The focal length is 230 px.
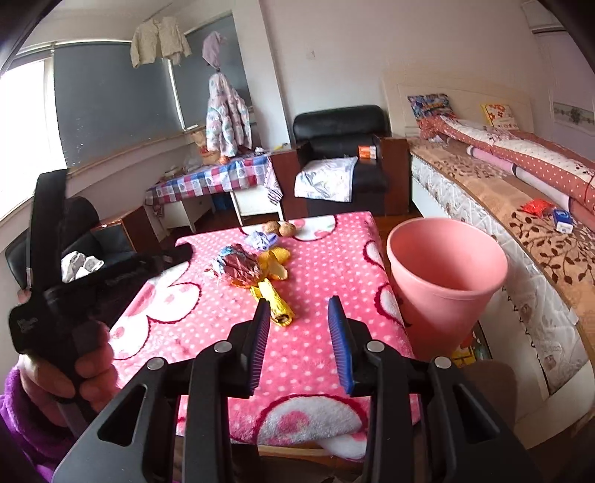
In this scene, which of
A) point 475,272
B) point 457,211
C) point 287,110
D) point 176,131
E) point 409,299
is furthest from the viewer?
point 176,131

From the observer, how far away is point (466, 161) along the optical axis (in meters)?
0.799

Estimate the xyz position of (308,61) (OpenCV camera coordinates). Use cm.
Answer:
(9.4, -167.8, 160.2)

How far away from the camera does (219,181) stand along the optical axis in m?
1.640

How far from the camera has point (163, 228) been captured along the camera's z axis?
2.013 metres

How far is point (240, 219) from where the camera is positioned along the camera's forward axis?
185.7cm

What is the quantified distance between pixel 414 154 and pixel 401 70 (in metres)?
0.987

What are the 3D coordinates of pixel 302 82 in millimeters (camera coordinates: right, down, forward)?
(33, -1498, 1729)

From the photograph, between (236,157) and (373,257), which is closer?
(373,257)

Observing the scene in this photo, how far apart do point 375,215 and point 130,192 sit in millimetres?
2043

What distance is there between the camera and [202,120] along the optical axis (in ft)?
7.038

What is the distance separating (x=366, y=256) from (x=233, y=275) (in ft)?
0.749

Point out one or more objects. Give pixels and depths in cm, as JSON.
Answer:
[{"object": "pink bin", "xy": [444, 274], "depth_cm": 42.8}]

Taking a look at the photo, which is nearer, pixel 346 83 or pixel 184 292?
pixel 184 292

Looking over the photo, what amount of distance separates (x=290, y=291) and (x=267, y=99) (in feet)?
6.624

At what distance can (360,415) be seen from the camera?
16.6 cm

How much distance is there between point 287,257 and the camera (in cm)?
44.2

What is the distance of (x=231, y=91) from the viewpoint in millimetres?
1576
